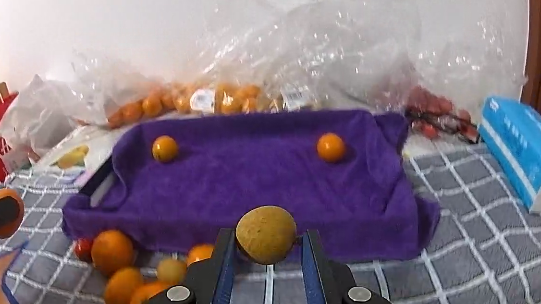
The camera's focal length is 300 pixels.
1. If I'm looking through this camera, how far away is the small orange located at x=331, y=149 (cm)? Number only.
32
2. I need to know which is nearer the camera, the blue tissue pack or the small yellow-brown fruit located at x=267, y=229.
small yellow-brown fruit
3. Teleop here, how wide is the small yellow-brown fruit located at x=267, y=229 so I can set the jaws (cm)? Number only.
2
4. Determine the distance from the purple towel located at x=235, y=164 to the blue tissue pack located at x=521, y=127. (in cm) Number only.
34
